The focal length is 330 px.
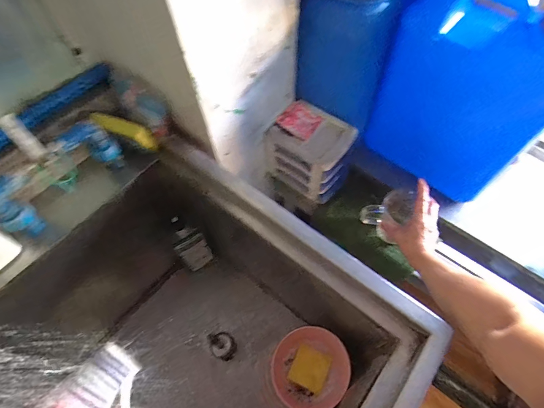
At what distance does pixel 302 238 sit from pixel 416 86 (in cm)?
44.4

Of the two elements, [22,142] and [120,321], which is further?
[120,321]

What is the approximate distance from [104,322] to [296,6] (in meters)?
0.84

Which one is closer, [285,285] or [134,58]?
[134,58]

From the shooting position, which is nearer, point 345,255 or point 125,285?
point 345,255

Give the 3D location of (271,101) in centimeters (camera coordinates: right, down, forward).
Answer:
(0.1, -21.8, 69.8)

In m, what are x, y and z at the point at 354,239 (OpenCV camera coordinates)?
(0.208, 0.088, 0.803)

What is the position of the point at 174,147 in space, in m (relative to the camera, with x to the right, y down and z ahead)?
(-0.177, -0.104, 0.614)

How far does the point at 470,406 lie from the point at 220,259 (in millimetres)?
1106

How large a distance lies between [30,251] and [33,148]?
200 millimetres

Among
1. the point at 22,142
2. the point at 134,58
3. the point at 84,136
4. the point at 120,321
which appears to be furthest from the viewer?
the point at 120,321

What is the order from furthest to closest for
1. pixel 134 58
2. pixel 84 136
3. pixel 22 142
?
pixel 134 58 → pixel 84 136 → pixel 22 142

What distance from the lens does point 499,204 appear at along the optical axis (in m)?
0.97

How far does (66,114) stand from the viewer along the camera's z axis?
1.982 ft

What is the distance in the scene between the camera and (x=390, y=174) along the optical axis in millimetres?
866

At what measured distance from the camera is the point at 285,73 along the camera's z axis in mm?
670

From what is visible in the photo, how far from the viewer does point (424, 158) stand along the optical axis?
0.79m

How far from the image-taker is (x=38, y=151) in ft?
1.53

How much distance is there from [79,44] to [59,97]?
0.327ft

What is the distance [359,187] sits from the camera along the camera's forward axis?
897 mm

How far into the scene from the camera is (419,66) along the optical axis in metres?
0.64

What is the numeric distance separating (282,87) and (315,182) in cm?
22.0

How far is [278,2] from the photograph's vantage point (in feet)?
1.72
